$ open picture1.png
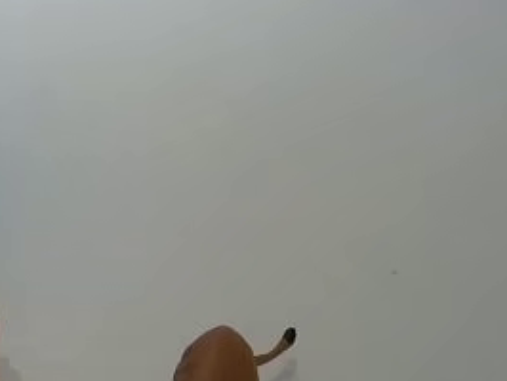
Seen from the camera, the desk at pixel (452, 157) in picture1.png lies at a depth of 34.2 cm.
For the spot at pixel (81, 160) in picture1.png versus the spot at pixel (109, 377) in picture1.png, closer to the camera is the spot at pixel (109, 377) in picture1.png.
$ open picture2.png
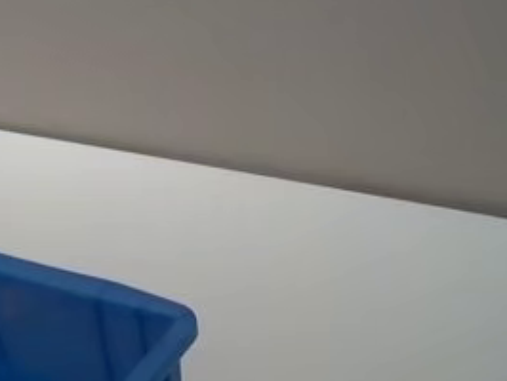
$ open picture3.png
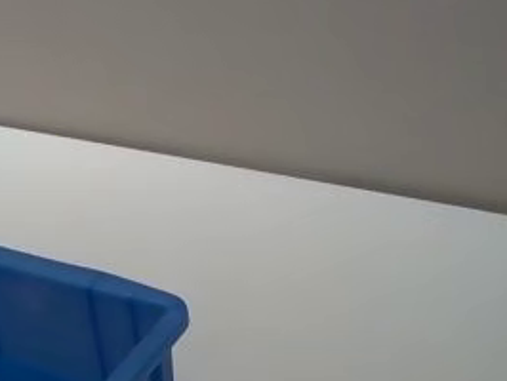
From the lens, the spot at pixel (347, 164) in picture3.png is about 56.1 cm away.
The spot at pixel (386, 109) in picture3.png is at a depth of 52.9 cm.
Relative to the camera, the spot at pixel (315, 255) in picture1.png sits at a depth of 29.0 cm.
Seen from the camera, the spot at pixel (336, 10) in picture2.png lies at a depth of 51.0 cm.
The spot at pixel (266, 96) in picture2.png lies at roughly 56.1 cm from the camera.
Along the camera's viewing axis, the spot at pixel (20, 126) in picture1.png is 33.9 cm out.
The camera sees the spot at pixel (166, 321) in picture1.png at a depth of 25.9 cm.
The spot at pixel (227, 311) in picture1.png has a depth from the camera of 26.5 cm.
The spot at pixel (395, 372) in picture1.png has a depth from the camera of 25.2 cm.
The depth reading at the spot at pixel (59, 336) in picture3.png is 36.8 cm.
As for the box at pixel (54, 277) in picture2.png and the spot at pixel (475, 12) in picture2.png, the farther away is the spot at pixel (475, 12) in picture2.png.
